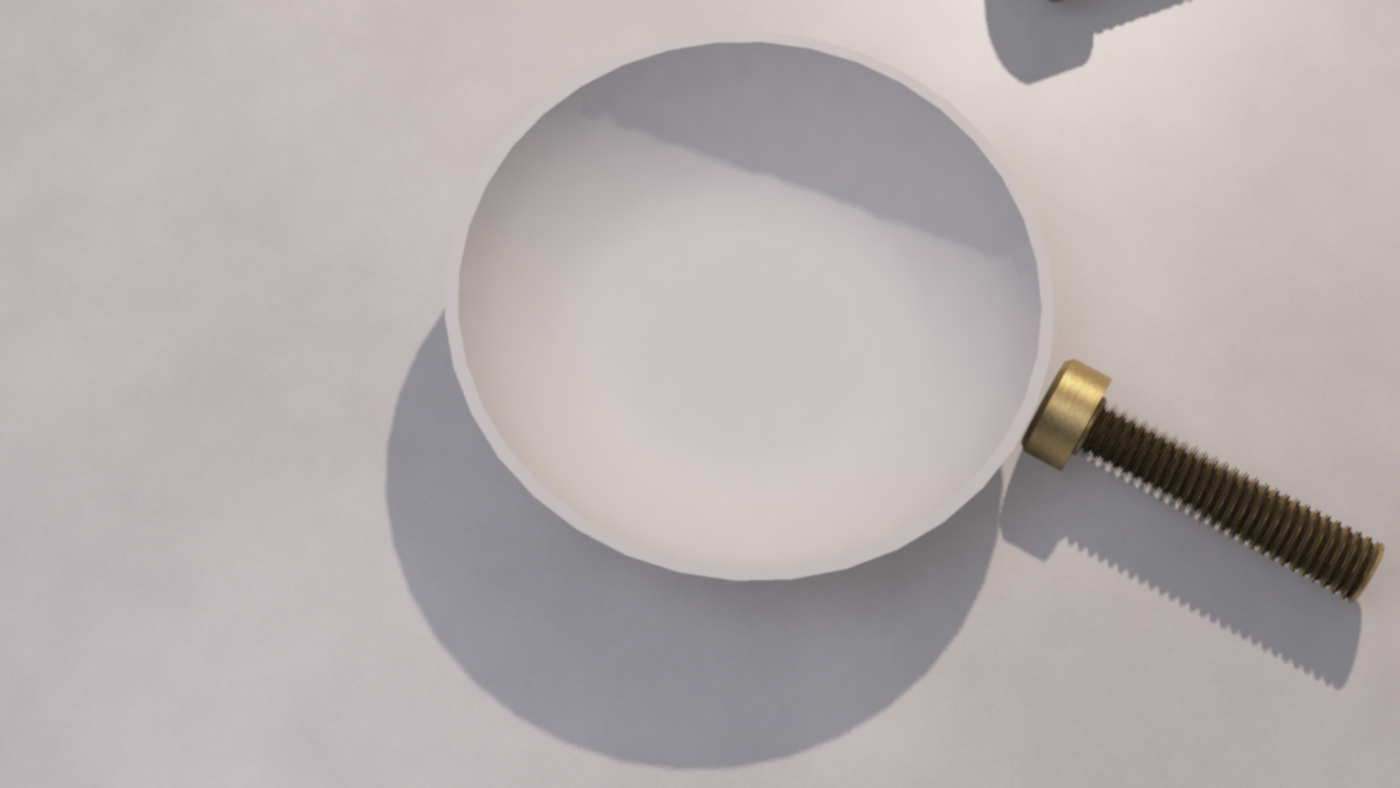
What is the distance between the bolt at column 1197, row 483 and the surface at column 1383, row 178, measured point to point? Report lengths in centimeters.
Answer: Around 11.0 centimeters
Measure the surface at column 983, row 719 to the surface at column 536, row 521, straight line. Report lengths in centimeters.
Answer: Around 11.3 centimeters
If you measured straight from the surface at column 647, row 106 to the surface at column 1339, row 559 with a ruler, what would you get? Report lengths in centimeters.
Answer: Around 19.4 centimeters
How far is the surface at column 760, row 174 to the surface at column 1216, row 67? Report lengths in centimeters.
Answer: Around 12.6 centimeters
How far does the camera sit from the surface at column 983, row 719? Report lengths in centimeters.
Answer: Around 45.9 centimeters
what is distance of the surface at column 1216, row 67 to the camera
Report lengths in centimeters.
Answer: Around 52.9 centimeters
